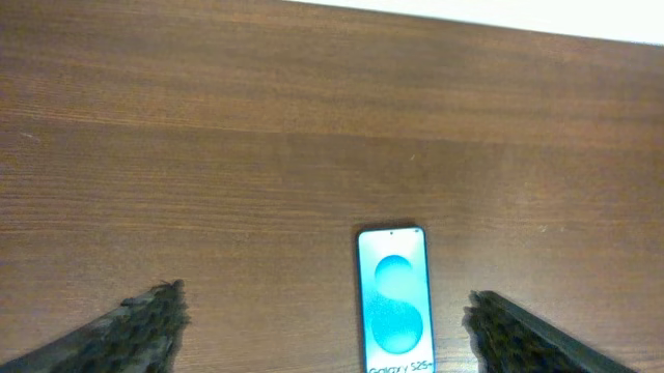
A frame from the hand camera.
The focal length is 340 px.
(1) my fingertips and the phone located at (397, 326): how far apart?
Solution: 285 millimetres
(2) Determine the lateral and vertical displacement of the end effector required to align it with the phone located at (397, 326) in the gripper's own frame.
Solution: 68 millimetres to the right, 212 millimetres down
